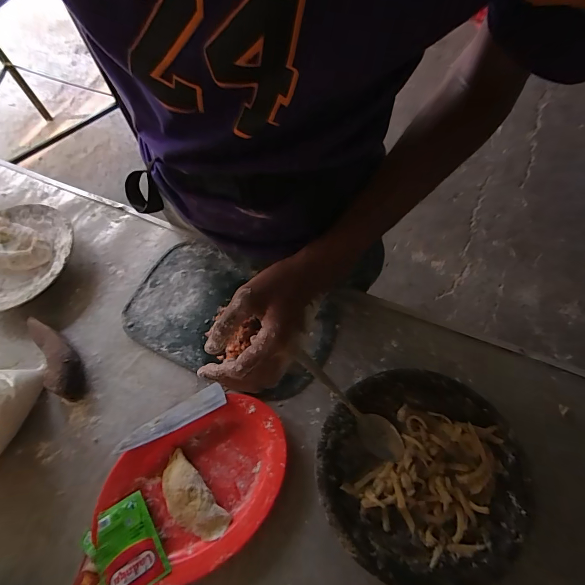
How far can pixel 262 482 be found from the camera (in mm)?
395

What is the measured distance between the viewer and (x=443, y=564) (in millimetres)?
323

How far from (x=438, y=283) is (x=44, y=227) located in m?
1.203

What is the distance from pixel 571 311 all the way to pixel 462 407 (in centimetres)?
112.7

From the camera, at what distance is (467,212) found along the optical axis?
1.474 m

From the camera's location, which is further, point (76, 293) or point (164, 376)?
point (76, 293)

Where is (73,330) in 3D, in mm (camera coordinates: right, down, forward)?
(-327, 59, 528)

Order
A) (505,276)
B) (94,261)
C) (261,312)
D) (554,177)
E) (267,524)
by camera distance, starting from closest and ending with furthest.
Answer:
(261,312), (267,524), (94,261), (505,276), (554,177)

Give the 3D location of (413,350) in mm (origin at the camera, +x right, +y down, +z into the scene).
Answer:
(156, 77, 463)

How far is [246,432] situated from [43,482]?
25.9 cm

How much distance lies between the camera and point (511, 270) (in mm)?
1333

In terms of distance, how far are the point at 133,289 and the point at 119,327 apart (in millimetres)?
66

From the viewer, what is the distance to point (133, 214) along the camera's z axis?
2.103 ft

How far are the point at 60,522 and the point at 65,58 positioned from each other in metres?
2.570

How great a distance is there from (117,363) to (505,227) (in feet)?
4.764

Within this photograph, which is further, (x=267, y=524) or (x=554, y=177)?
(x=554, y=177)

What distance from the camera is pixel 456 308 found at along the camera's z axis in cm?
127.7

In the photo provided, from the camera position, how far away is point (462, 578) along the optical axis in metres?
0.313

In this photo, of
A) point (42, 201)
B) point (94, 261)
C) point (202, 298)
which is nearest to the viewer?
point (202, 298)

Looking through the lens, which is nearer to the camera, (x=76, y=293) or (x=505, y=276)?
(x=76, y=293)

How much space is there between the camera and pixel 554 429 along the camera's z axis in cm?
40.6

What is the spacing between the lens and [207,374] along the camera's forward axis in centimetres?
31.7

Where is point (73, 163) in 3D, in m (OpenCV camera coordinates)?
(-1.091, -0.635, 1.796)
